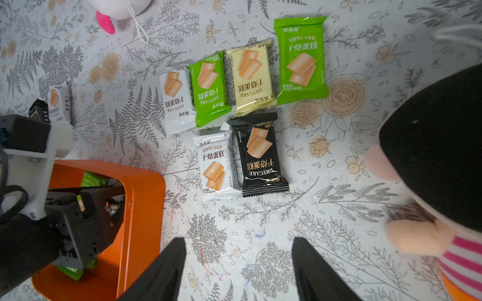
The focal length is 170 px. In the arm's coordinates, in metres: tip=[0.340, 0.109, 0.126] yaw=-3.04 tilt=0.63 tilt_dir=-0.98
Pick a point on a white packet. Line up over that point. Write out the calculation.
White packet: at (218, 169)
Going straight down, the gripper lands at: (269, 204)
Error right in the image: about -0.060 m
Error up in the image: about 0.037 m
Image right, in the arm's axes = (cos(yaw), sin(yaw)) = (cos(-3.04), sin(-3.04)) = (-0.995, -0.101)
Image up, in the arm's axes = (-sin(yaw), cos(yaw)) = (0.101, -0.995)
Move = error right * image right + error up * image up = -0.060 * (-0.995, -0.101) + 0.037 * (0.101, -0.995) = (0.063, -0.031) m
Goal = tip + move = (0.340, 0.109) + (0.063, -0.031) = (0.403, 0.078) m
Length of the move = sqrt(0.063^2 + (-0.031)^2) = 0.070 m
Lined up already (within 0.02 m)? 0.070 >= 0.02, so no
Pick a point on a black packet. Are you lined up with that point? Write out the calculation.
Black packet: at (263, 180)
Going straight down, the gripper lands at: (269, 204)
Error right in the image: about -0.004 m
Error up in the image: about 0.028 m
Image right, in the arm's axes = (cos(yaw), sin(yaw)) = (cos(-3.04), sin(-3.04)) = (-0.995, -0.101)
Image up, in the arm's axes = (-sin(yaw), cos(yaw)) = (0.101, -0.995)
Move = error right * image right + error up * image up = -0.004 * (-0.995, -0.101) + 0.028 * (0.101, -0.995) = (0.007, -0.027) m
Goal = tip + move = (0.340, 0.109) + (0.007, -0.027) = (0.347, 0.082) m
Length of the move = sqrt(0.007^2 + (-0.027)^2) = 0.028 m
Lined up (within 0.02 m)? 0.028 >= 0.02, so no
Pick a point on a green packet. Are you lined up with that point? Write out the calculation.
Green packet: at (298, 31)
Going straight down, the gripper lands at: (269, 204)
Error right in the image: about 0.037 m
Error up in the image: about 0.173 m
Image right, in the arm's axes = (cos(yaw), sin(yaw)) = (cos(-3.04), sin(-3.04)) = (-0.995, -0.101)
Image up, in the arm's axes = (-sin(yaw), cos(yaw)) = (0.101, -0.995)
Move = error right * image right + error up * image up = 0.037 * (-0.995, -0.101) + 0.173 * (0.101, -0.995) = (-0.019, -0.176) m
Goal = tip + move = (0.340, 0.109) + (-0.019, -0.176) = (0.321, -0.067) m
Length of the move = sqrt((-0.019)^2 + (-0.176)^2) = 0.177 m
Lined up (within 0.02 m)? 0.177 >= 0.02, so no
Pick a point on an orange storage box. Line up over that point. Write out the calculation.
Orange storage box: at (122, 261)
Going straight down, the gripper lands at: (269, 204)
Error right in the image: about -0.162 m
Error up in the image: about -0.063 m
Image right, in the arm's axes = (cos(yaw), sin(yaw)) = (cos(-3.04), sin(-3.04)) = (-0.995, -0.101)
Image up, in the arm's axes = (-sin(yaw), cos(yaw)) = (0.101, -0.995)
Move = error right * image right + error up * image up = -0.162 * (-0.995, -0.101) + (-0.063) * (0.101, -0.995) = (0.155, 0.079) m
Goal = tip + move = (0.340, 0.109) + (0.155, 0.079) = (0.495, 0.188) m
Length of the move = sqrt(0.155^2 + 0.079^2) = 0.174 m
Lined up already (within 0.02 m)? 0.174 >= 0.02, so no
